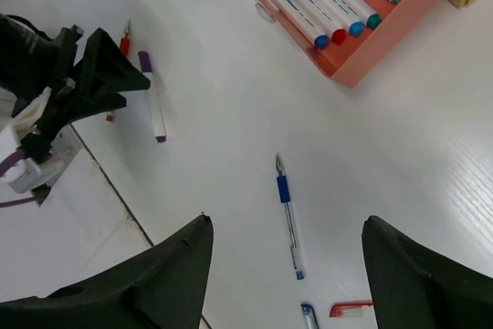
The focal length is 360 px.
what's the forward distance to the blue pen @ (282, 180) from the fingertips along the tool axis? 0.169 m.
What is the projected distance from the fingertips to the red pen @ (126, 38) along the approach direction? 0.366 m.
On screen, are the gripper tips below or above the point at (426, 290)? Above.
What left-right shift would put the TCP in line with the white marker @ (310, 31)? 0.019 m to the right.
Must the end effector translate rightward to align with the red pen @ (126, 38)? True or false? False.
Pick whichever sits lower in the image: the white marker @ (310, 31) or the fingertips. The fingertips.
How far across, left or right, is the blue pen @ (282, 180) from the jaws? 0.008 m to the left.
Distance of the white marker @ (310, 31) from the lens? 0.303 m.
